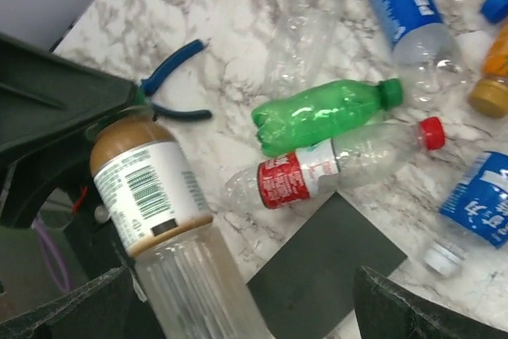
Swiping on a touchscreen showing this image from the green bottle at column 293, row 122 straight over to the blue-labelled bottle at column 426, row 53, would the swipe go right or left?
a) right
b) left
a
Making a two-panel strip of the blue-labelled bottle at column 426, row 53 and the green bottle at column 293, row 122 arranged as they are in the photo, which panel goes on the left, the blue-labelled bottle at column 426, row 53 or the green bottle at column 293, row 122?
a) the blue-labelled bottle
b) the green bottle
b
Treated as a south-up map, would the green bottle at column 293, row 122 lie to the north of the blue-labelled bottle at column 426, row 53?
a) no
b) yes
b
